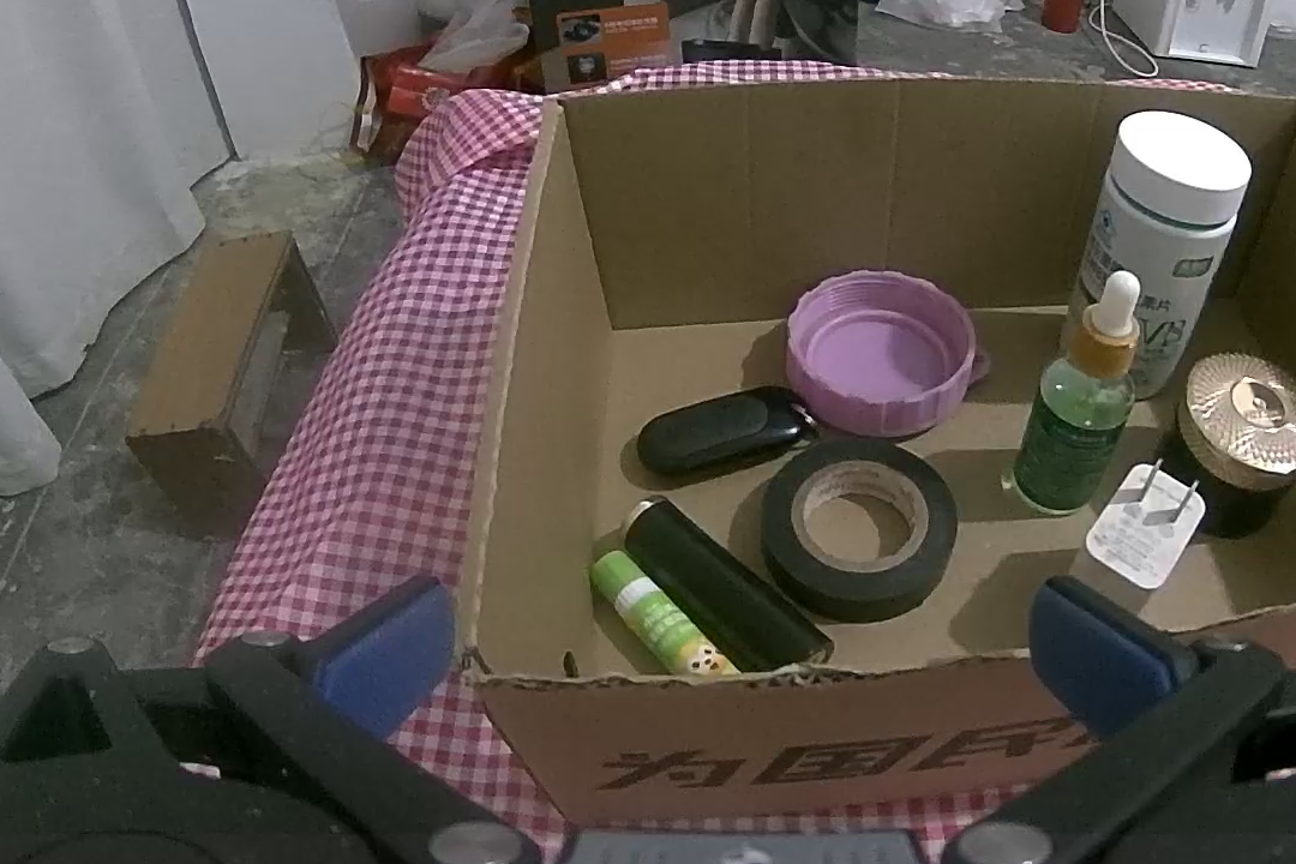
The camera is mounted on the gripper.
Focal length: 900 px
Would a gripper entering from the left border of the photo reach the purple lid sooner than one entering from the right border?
no

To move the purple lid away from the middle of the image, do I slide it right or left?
right

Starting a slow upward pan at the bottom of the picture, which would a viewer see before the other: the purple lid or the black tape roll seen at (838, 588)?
the black tape roll

